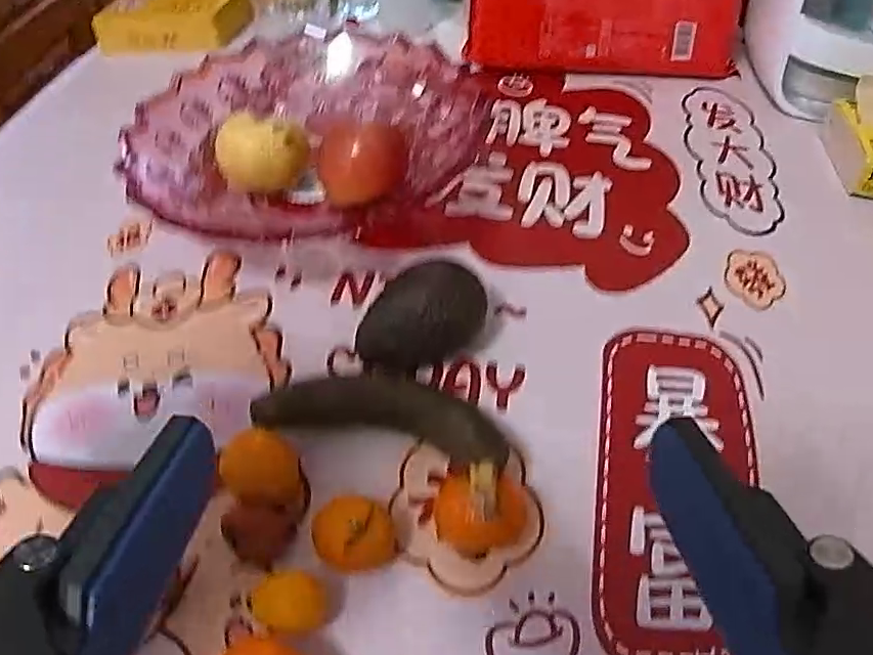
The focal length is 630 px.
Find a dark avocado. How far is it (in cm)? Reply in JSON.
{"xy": [426, 315], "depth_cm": 33.8}
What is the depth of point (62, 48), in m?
1.455
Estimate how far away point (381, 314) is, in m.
0.343
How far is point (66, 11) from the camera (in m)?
1.427
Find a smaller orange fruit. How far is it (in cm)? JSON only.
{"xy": [352, 532], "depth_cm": 26.0}
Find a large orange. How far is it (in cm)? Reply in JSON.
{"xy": [261, 468], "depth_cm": 28.4}
